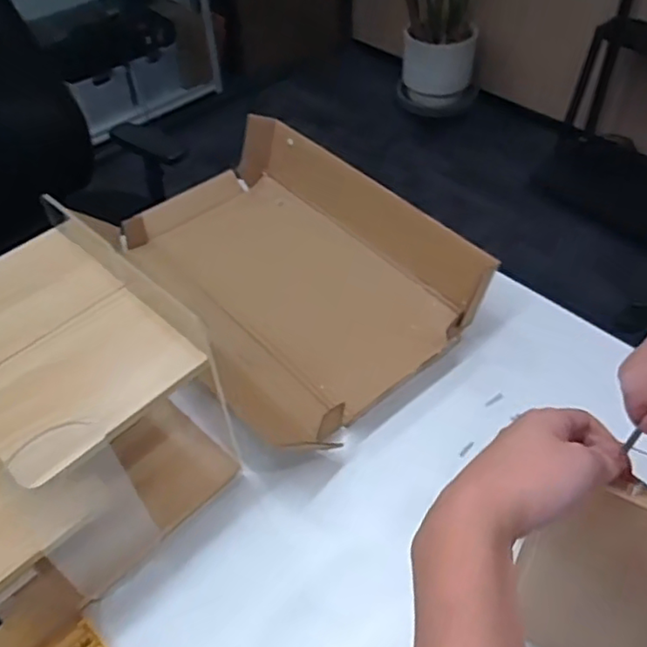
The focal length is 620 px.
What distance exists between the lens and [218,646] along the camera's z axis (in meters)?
0.687

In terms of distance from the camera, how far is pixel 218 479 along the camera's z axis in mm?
796

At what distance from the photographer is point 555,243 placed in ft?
6.621

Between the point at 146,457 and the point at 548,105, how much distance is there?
7.573 ft

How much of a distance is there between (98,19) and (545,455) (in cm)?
252.9

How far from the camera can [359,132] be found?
273.0 cm

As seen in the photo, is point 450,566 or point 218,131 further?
point 218,131

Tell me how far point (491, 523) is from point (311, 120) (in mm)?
2604

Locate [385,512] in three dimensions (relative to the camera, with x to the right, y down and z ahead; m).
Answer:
(0.078, 0.235, 0.772)

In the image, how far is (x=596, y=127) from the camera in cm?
244.0

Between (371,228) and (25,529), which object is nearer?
(25,529)

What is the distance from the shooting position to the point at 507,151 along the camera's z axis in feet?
8.376

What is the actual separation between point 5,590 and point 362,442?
0.439 metres

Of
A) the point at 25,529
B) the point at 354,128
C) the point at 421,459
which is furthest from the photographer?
the point at 354,128

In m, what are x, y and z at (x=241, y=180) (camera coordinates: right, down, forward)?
(-0.158, -0.279, 1.203)

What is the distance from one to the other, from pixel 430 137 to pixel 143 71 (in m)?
1.227

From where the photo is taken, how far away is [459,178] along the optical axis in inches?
103.36

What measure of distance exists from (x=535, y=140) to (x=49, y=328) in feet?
7.593

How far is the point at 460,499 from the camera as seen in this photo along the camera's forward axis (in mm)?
355

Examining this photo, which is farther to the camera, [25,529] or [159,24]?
[159,24]

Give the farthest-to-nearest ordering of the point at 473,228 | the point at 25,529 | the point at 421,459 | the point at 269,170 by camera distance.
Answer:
the point at 473,228
the point at 269,170
the point at 421,459
the point at 25,529

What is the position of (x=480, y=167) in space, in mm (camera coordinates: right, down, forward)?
(655, -651, 2590)

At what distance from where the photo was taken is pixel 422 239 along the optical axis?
37.44 inches
